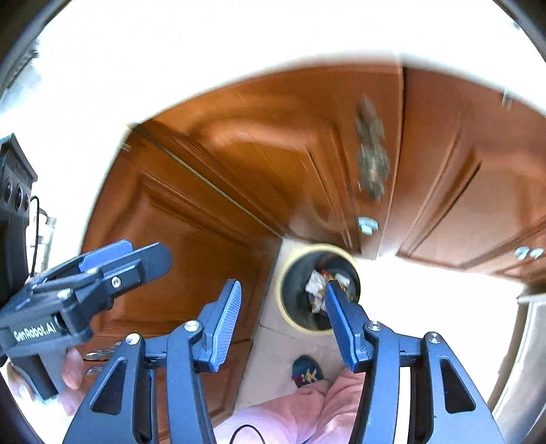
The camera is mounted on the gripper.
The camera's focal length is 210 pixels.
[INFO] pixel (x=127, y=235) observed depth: 352 mm
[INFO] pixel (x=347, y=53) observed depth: 129 mm
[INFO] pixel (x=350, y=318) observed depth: 89 mm
